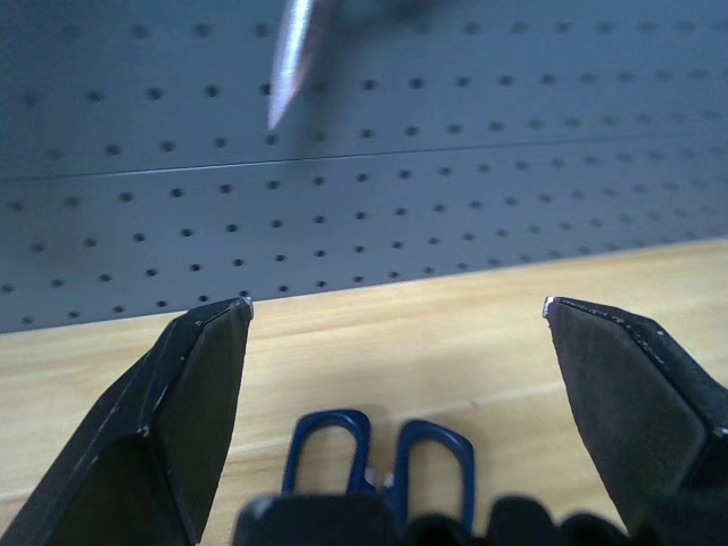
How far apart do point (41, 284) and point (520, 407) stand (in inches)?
10.38

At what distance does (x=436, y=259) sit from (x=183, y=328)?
0.241m

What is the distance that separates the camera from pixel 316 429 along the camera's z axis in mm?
213

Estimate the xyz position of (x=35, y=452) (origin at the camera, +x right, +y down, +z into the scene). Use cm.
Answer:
(-14.8, 8.0, 20.1)

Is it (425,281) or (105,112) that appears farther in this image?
(425,281)

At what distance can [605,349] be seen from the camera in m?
0.083

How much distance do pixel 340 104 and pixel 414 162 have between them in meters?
0.056

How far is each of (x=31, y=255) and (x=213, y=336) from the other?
0.208 meters

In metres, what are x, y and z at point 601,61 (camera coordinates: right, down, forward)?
(0.134, -0.120, 0.249)

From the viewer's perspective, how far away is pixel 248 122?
0.217m

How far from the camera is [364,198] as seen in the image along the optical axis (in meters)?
0.261

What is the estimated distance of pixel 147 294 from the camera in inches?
10.32

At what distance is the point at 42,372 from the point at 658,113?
0.393 m

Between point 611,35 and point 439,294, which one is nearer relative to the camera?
point 611,35

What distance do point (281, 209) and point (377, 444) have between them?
0.134m

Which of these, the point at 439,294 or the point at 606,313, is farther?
the point at 439,294

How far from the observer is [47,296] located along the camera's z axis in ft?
0.807

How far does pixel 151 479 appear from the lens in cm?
6.3

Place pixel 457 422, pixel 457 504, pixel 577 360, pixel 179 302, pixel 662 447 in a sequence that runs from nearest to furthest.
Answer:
pixel 662 447, pixel 577 360, pixel 457 504, pixel 457 422, pixel 179 302

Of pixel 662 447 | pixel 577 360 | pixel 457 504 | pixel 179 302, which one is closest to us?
pixel 662 447

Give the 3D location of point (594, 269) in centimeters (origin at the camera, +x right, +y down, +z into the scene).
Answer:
(17.2, -0.5, 33.1)

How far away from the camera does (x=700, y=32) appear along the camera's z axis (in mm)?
254

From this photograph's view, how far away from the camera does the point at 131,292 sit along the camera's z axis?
259 millimetres
